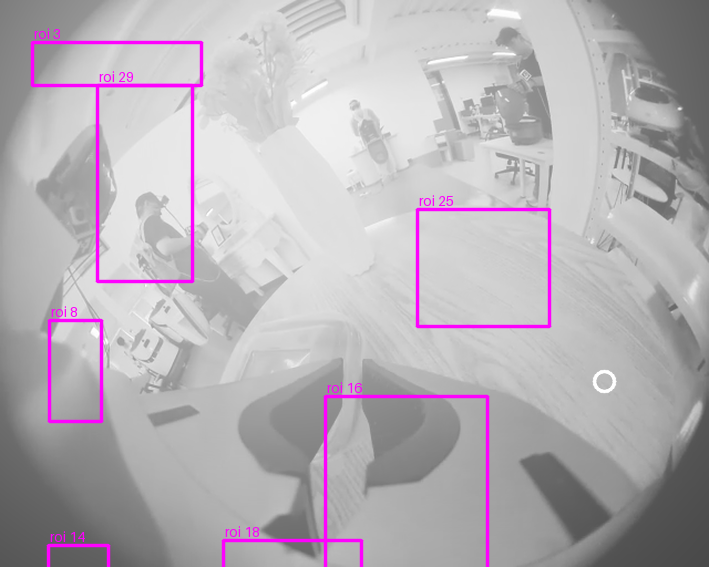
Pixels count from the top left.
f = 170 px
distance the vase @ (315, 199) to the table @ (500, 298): 22 cm
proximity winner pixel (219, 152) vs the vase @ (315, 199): The vase @ (315, 199)
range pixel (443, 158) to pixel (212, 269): 429 cm
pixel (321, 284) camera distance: 29 cm
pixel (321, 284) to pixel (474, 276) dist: 23 cm
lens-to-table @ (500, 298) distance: 13 cm
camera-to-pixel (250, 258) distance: 127 cm
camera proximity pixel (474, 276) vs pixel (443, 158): Pixel (474, 276)
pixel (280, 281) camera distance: 204 cm
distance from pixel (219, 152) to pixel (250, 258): 103 cm
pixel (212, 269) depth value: 103 cm
